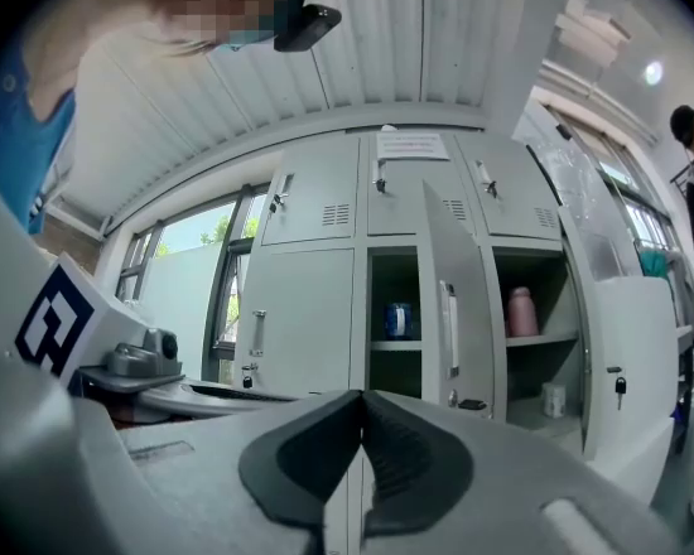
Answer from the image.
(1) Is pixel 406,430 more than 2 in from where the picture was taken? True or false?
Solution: True.
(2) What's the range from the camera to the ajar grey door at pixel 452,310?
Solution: 7.8 in.
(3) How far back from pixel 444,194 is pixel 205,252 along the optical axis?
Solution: 49.5 in.
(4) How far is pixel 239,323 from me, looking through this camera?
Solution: 17.3 in.
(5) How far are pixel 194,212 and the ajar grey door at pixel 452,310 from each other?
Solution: 112.0 in.
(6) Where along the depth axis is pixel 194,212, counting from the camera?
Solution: 79.4 in.
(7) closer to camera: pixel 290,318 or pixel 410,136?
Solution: Pixel 290,318.
